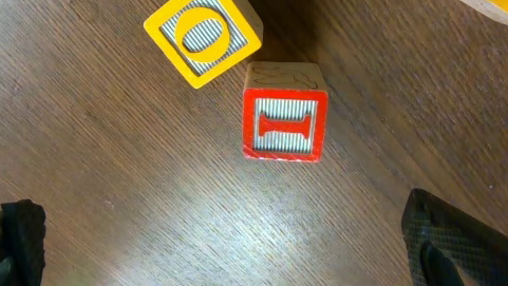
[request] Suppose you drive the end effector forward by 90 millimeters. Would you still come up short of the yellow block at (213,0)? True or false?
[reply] false
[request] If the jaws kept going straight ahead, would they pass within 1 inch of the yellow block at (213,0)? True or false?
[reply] false
